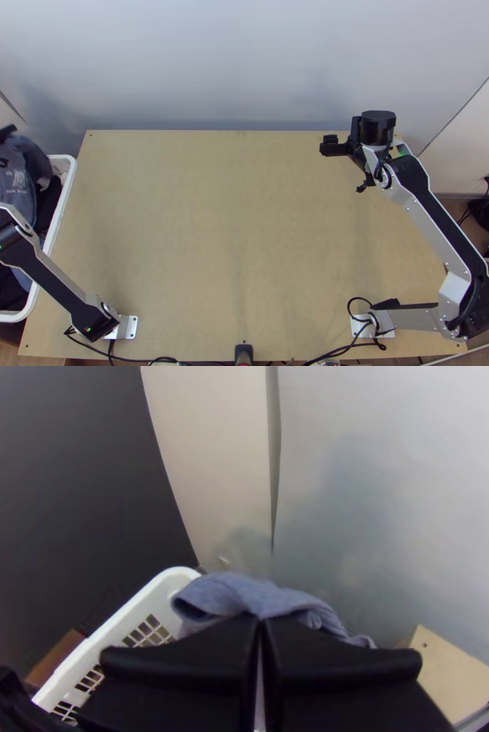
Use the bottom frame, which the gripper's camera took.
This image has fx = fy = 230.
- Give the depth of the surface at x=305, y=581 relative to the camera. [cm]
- The depth is 64.4 cm.
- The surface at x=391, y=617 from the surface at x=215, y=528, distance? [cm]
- 65.6 cm
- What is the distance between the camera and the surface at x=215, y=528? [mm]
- Depth: 870 mm.
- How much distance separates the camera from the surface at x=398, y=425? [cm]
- Roughly 24.8 cm from the viewpoint.
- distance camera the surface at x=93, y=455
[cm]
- Depth: 63.8 cm.
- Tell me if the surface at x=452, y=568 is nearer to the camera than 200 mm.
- No.
